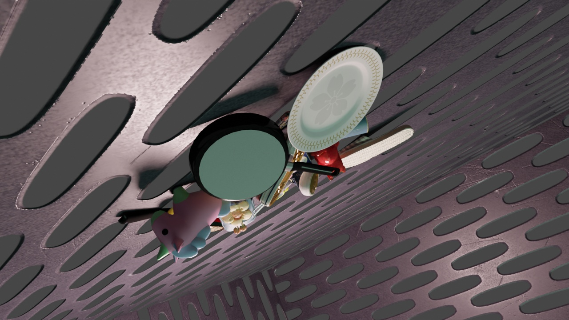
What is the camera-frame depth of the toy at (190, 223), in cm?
99.7
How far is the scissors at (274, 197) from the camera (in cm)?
114.8
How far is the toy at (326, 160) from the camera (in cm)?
114.4
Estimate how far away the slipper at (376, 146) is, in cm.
125.9
